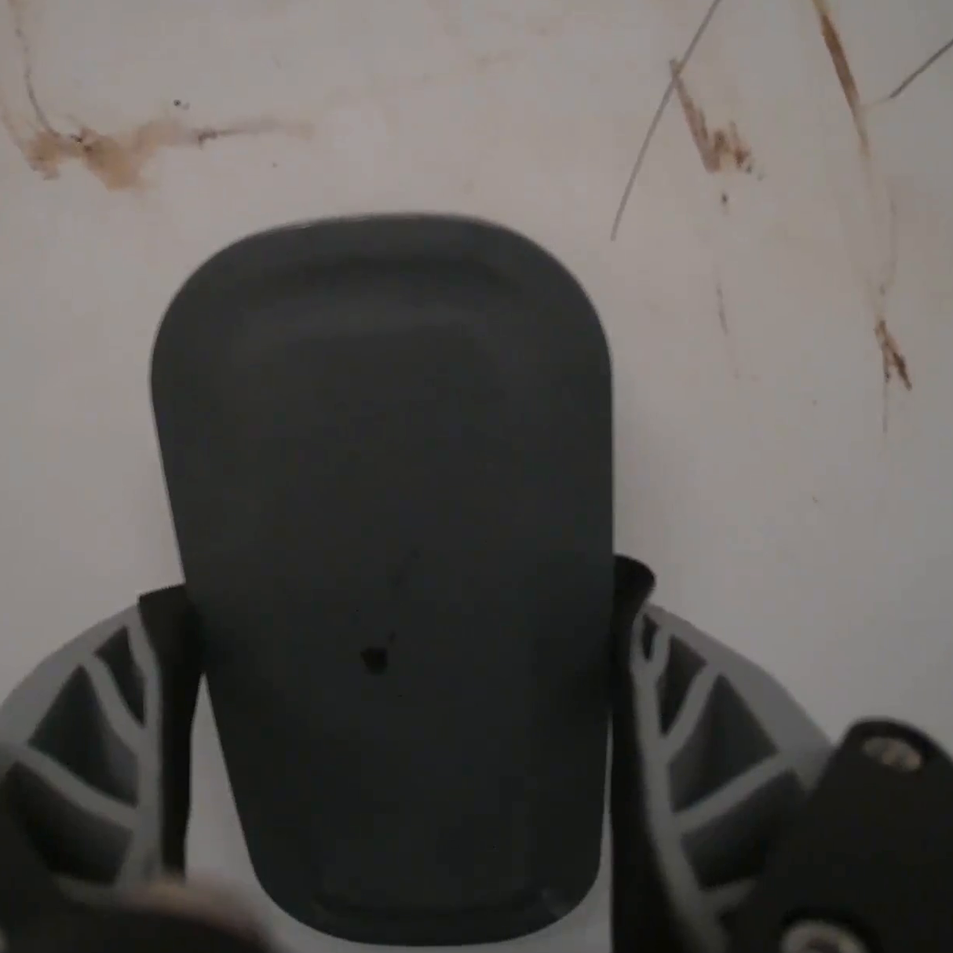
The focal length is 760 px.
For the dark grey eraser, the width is 0.06m.
